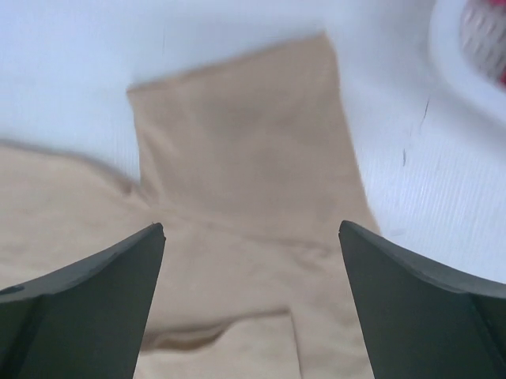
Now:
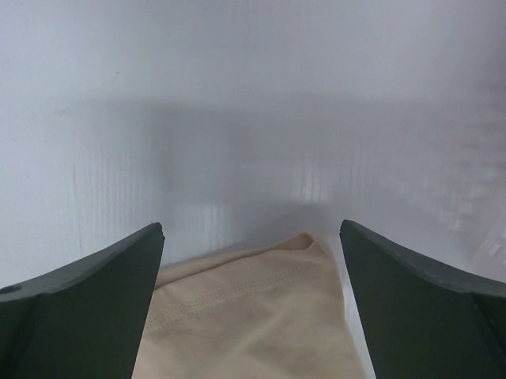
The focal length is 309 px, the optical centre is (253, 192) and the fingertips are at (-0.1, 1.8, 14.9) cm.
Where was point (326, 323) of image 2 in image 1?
[328, 117]
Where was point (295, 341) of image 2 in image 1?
[303, 131]
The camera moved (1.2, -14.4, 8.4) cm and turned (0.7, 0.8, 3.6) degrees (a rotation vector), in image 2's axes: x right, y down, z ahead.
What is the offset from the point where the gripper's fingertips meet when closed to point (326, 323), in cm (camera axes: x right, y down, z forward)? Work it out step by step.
Match in image 1: (328, 117)
Lens distortion: small
With the camera's turn undone = (328, 117) rotated by (-0.7, -0.8, -3.6) degrees = (319, 117)
Parallax in y = 117 - 323 = -206 px
Pixels from centre = 117 - 192 = -75 px
Depth = (focal length * move down - pixels from centre * move ahead) / parallax = (309 * (-14.4) - (-75) * 8.4) / (-206) = (-4449.6 - (-630)) / (-206) = -3819.6 / (-206) = 18.5 cm
Right of the camera = (x - centre x) * depth / focal length = (326 - 253) * 18.5 / 309 = 4.4 cm
Down from the camera = (y - centre y) * depth / focal length = (323 - 192) * 18.5 / 309 = 7.8 cm
From the fingertips = (right, down, depth) - fingertips = (4.4, 7.8, 18.5) - (-0.1, 1.8, 14.9) = (4.5, 6.0, 3.6) cm
Between the fingers? no
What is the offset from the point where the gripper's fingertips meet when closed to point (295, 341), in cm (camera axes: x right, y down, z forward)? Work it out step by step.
Match in image 1: (303, 131)
Lens distortion: small
With the camera's turn undone = (303, 131) rotated by (-0.7, -0.8, -3.6) degrees = (295, 132)
Parallax in y = 132 - 341 = -209 px
Pixels from centre = 132 - 192 = -60 px
Depth = (focal length * move down - pixels from centre * move ahead) / parallax = (309 * (-14.4) - (-60) * 8.4) / (-209) = (-4449.6 - (-504)) / (-209) = -3945.6 / (-209) = 18.9 cm
Right of the camera = (x - centre x) * depth / focal length = (295 - 253) * 18.9 / 309 = 2.6 cm
Down from the camera = (y - centre y) * depth / focal length = (341 - 192) * 18.9 / 309 = 9.1 cm
From the fingertips = (right, down, depth) - fingertips = (2.6, 9.1, 18.9) - (-0.1, 1.8, 14.9) = (2.7, 7.3, 4.0) cm
Between the fingers? no
